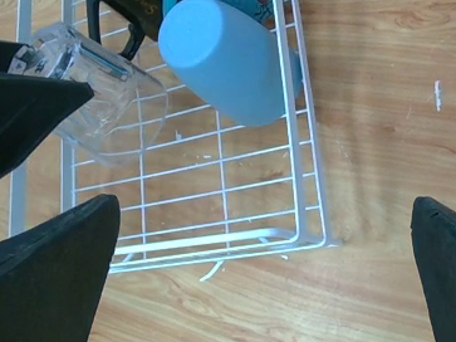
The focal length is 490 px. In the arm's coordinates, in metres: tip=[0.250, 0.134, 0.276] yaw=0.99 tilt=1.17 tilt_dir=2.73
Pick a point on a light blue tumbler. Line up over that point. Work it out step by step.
Light blue tumbler: pixel (221, 54)
Going straight down, the gripper lands at: (403, 254)
Gap right in the picture ≈ -0.085 m
Gap up in the picture ≈ 0.122 m
Picture right, in the arm's axes = (cos(yaw), sin(yaw)) = (cos(0.99), sin(0.99)) = (0.549, 0.836)
Picture up, in the arm's axes = (-sin(yaw), cos(yaw)) = (-0.836, 0.549)
Move = gap right · picture right + gap up · picture up = -0.085 · (0.549, 0.836) + 0.122 · (-0.836, 0.549) = (-0.149, -0.004) m
Goal = tip + move = (0.250, 0.134) + (-0.149, -0.004) = (0.101, 0.130) m
Length of the move = √((-0.149)² + (-0.004)²) = 0.149 m
Lined up before moving (within 0.02 m)? 0.149 ≥ 0.02, so no
